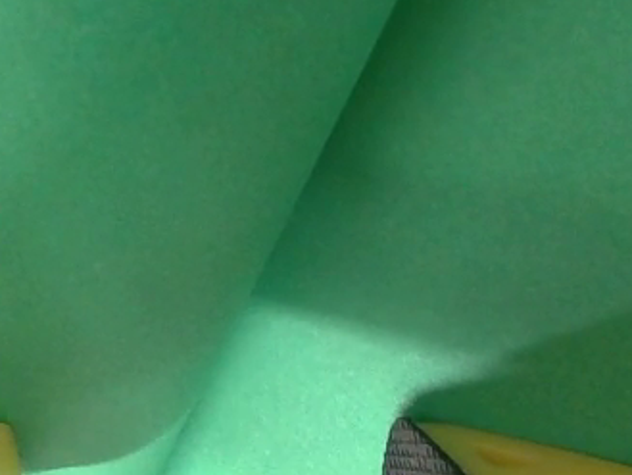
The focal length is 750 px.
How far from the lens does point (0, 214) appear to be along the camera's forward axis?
73 millimetres

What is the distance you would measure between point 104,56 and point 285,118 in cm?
1.9

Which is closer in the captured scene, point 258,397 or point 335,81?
point 335,81

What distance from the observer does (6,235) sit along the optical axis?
0.074 metres

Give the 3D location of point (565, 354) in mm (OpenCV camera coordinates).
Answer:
(25, 12, 81)

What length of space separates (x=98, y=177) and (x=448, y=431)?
0.049 metres

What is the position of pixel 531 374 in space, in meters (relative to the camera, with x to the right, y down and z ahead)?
(0.022, 0.014, 0.084)

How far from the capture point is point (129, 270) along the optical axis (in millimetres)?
80

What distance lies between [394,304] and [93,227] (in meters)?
0.036

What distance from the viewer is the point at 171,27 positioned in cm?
6.6

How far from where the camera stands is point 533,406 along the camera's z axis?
0.282 ft

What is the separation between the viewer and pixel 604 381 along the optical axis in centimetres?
8.1

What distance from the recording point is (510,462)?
82 mm

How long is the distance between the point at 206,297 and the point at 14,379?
24 millimetres

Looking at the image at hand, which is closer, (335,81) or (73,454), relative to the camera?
(335,81)

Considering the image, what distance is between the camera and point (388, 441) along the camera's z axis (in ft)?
0.326

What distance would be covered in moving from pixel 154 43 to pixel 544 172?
0.127 feet

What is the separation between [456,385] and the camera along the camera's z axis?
90mm

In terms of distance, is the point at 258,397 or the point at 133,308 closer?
the point at 133,308

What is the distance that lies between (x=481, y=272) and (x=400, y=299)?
1.1 centimetres

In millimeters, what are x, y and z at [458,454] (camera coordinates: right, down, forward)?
(14, 22, 84)
